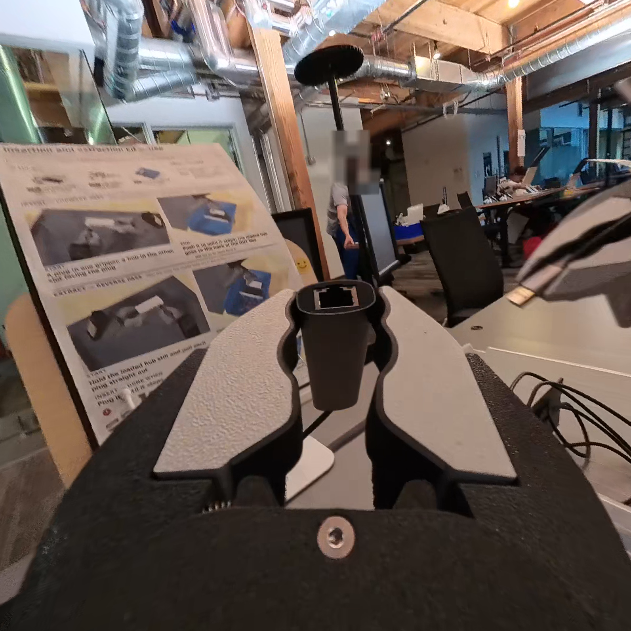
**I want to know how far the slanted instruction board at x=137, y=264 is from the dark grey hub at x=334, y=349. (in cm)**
roughly 33.8cm

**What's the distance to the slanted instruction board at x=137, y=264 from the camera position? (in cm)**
roughly 38.5cm

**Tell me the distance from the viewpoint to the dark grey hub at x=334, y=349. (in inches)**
roughly 5.2in

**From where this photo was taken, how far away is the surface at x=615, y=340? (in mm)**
roughly 667mm

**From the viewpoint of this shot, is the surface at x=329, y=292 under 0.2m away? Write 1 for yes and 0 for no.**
1

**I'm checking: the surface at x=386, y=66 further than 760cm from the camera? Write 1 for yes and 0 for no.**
0

